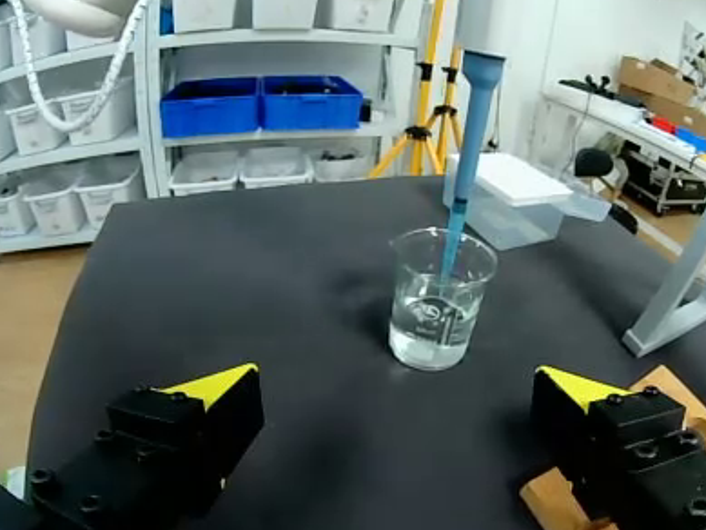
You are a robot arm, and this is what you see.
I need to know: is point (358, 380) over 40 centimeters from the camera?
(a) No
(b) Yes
a
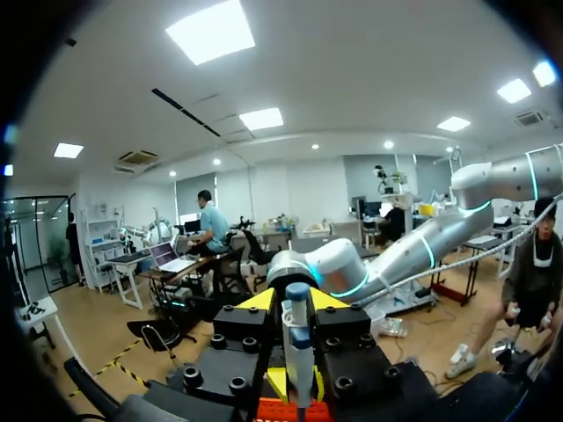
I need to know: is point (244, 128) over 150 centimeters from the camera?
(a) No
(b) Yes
b
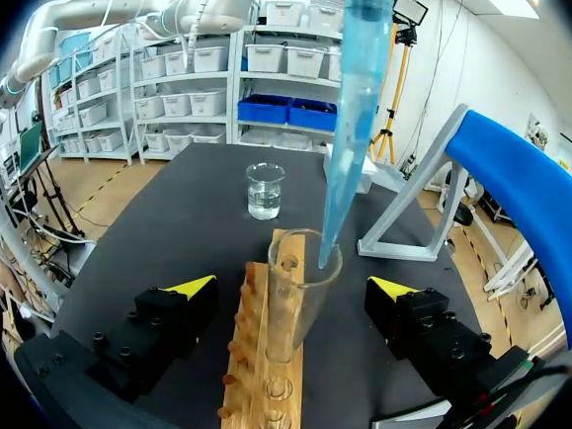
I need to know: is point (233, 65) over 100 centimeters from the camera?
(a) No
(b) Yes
b
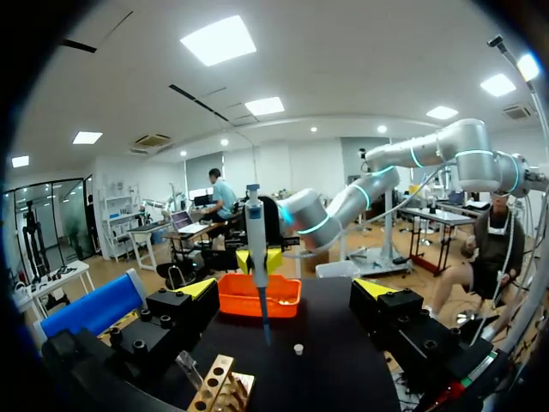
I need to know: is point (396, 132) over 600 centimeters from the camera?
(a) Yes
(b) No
b
